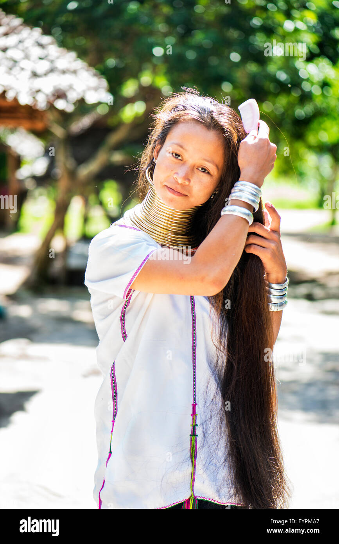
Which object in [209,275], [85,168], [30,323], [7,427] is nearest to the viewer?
[209,275]

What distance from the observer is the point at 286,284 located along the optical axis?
5.63 ft

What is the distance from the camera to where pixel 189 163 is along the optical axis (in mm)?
1551

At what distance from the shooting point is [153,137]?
1.82 metres

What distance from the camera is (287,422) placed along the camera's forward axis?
15.8 ft

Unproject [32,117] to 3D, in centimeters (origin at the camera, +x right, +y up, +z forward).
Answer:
(-179, 201, 729)

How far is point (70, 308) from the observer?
30.5ft

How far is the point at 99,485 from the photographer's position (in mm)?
1629

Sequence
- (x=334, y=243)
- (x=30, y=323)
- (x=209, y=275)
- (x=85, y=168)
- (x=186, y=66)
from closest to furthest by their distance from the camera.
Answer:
(x=209, y=275)
(x=186, y=66)
(x=30, y=323)
(x=85, y=168)
(x=334, y=243)

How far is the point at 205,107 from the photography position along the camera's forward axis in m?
1.61

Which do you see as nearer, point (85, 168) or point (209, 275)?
point (209, 275)

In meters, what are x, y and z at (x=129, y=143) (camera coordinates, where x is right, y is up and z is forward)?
(-0.85, 2.71, 11.74)

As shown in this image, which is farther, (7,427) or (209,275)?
(7,427)

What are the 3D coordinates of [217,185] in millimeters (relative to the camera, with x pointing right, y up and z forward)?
(139, 251, 1614)

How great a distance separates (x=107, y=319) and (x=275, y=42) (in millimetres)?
6694

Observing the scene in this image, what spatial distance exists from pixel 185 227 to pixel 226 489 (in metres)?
0.76

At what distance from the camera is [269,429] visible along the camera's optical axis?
1.70 m

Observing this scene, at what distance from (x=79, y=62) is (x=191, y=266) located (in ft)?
19.5

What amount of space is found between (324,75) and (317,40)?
2.17m

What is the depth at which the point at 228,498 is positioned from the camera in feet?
5.04

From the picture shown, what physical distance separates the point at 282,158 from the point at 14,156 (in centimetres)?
1194

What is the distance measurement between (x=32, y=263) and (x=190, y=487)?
9747 mm

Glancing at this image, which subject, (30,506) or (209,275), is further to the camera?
(30,506)
